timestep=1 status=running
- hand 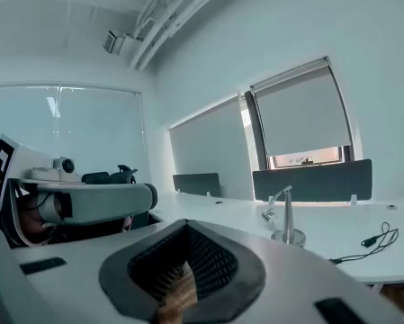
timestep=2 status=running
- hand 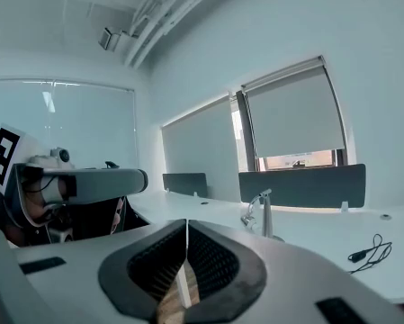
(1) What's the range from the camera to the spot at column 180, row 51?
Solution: 145 centimetres
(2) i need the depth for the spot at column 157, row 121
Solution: 190 centimetres
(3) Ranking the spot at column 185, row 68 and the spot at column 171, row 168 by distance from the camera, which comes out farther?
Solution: The spot at column 171, row 168
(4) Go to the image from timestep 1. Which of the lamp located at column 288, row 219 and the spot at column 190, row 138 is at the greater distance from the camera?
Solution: The spot at column 190, row 138
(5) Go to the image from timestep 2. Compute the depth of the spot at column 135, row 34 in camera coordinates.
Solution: 135 centimetres
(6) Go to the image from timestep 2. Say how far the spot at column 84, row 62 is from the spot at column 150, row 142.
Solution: 157 centimetres
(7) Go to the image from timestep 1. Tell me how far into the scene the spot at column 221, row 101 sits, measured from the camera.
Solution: 137 centimetres
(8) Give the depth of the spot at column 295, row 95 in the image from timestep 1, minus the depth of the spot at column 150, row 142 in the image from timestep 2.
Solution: -100 centimetres
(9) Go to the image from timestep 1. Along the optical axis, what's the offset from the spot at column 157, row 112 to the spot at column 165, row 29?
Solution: -79 centimetres
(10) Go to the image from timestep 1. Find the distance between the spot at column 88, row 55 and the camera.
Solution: 125 centimetres
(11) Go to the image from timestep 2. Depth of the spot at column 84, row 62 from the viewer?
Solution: 123 centimetres
